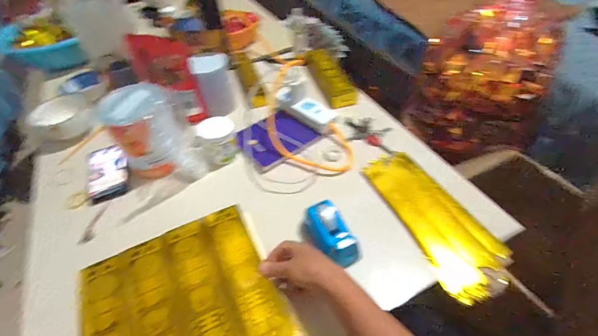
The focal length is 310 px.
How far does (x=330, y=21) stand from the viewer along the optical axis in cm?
163.2

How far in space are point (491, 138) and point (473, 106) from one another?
0.353ft

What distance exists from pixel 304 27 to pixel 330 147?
1142 millimetres

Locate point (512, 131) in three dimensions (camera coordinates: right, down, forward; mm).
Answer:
(587, -100, 863)

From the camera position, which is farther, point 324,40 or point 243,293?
point 324,40

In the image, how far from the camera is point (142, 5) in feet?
4.32

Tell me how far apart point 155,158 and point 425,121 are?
0.82m

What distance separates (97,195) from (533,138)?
3.494ft

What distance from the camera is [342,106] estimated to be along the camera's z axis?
80.4 cm

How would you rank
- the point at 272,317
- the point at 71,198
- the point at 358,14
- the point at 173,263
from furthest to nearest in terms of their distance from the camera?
the point at 358,14, the point at 71,198, the point at 173,263, the point at 272,317

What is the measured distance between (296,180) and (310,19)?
1228mm

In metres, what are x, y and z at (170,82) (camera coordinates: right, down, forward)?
(-0.280, -0.187, 0.686)

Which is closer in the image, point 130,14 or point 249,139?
point 249,139

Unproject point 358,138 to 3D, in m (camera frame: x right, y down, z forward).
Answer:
(0.137, -0.069, 0.728)

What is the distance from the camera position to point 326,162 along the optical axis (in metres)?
0.69

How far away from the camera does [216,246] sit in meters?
0.52

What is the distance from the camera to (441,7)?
121.3 cm

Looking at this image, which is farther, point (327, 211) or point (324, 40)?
point (324, 40)

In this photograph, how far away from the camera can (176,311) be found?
45.7cm

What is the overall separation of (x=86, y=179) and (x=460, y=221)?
0.78 m

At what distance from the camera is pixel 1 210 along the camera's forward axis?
130.8 cm

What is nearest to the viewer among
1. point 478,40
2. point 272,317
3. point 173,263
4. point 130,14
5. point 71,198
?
point 272,317

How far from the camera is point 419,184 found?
638mm
